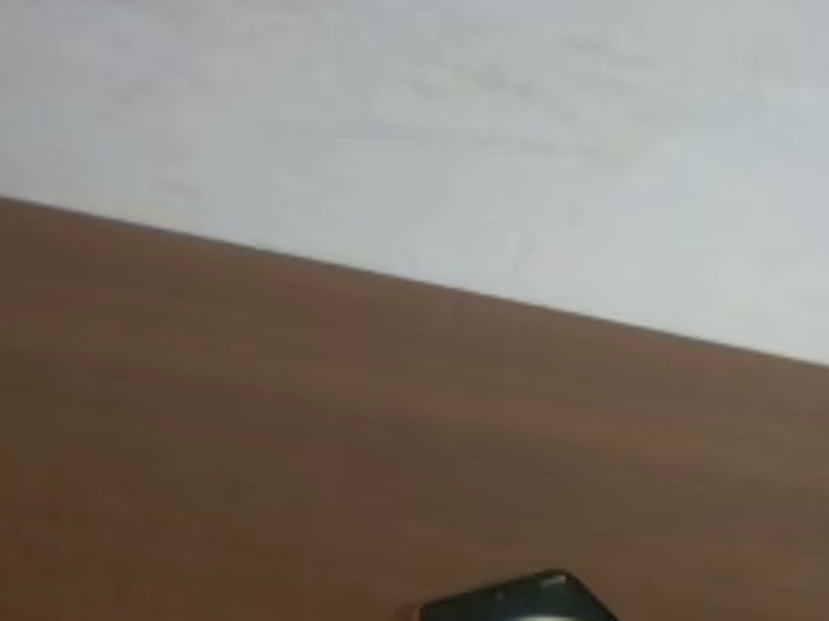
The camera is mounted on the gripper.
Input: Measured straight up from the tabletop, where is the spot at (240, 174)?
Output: 3.8 cm
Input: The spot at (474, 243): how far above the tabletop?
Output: 2.7 cm
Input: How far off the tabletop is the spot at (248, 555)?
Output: 0.0 cm
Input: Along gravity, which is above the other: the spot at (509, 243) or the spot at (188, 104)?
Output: the spot at (188, 104)
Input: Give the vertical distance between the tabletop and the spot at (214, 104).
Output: 7.1 cm
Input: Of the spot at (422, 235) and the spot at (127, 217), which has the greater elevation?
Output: the spot at (422, 235)
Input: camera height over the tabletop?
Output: 24.6 cm
